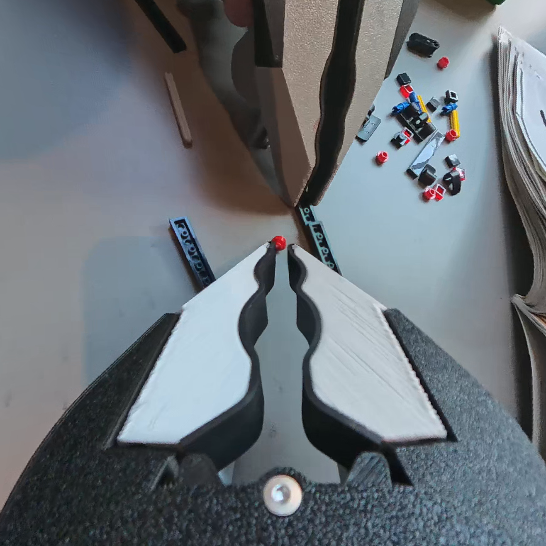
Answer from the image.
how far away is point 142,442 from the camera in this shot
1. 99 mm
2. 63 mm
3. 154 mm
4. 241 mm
2. 63 mm
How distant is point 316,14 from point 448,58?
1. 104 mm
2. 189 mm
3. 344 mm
2. 189 mm
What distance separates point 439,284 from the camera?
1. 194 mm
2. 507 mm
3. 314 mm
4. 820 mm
1. 194 mm
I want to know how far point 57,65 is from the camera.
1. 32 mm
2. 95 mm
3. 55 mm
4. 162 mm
4. 162 mm
